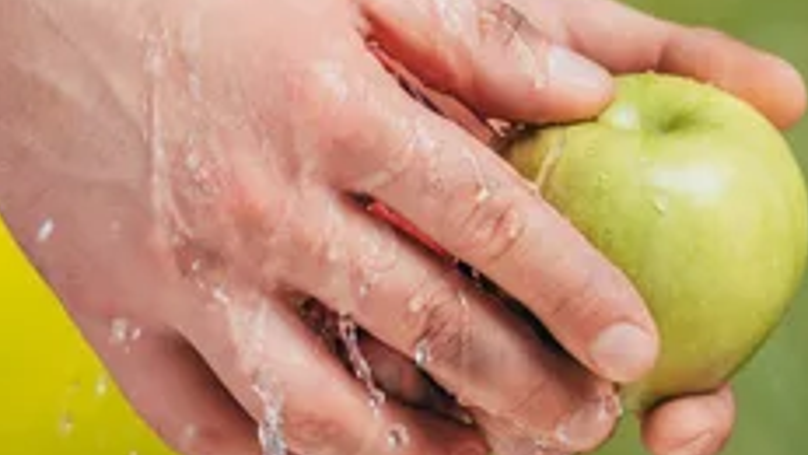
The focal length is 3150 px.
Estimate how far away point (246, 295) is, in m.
0.711
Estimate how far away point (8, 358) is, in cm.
98.8
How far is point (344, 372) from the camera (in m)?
0.727
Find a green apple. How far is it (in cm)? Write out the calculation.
Location: (683, 218)
Edges: (617, 82), (753, 355)
Apparent size = √((753 - 617)² + (355 - 82)²) = 305 px
Actual size ≈ 7.0 cm
Depth = focal length × actual size / apparent size = 3150 × 7.0 / 305 = 72.3 cm
